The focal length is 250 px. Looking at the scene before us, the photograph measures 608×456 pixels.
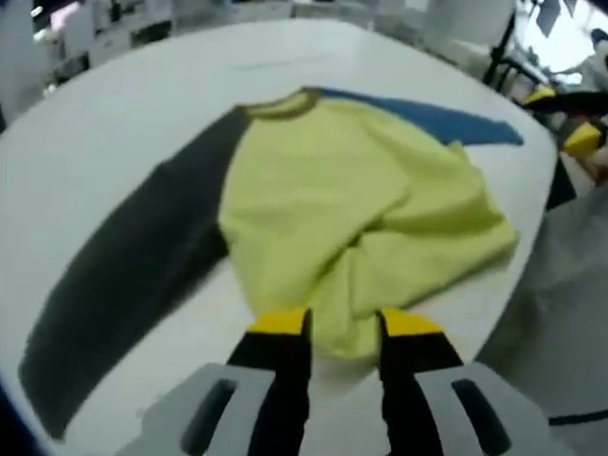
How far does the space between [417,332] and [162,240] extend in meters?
0.201

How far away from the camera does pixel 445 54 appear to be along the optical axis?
3.275 m

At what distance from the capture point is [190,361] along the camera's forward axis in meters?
0.145

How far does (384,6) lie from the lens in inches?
107.81

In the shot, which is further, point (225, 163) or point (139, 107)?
point (139, 107)

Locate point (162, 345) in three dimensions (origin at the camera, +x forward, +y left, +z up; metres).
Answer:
(0.147, 0.106, -0.087)

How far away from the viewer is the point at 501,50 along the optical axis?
21.75 inches

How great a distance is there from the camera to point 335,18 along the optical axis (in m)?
1.857

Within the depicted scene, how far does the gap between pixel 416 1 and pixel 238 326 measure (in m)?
4.676

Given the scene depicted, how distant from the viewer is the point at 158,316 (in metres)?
0.160

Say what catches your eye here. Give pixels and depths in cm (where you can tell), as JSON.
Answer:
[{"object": "blue sleeve", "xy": [450, 119], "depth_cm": 36.0}, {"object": "yellow shirt", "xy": [332, 189], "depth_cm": 23.4}, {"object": "white table", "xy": [98, 129]}, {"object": "dark grey sleeve", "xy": [131, 270], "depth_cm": 17.5}]

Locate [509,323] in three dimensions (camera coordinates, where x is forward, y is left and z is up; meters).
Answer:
(0.190, -0.216, -0.113)

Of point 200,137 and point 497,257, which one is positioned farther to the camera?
point 200,137

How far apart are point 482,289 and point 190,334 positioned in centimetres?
24.5

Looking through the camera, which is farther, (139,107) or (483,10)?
(483,10)

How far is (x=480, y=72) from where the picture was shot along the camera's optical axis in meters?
1.465

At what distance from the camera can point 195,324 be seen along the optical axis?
16.1 centimetres

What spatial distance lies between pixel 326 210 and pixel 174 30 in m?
1.885
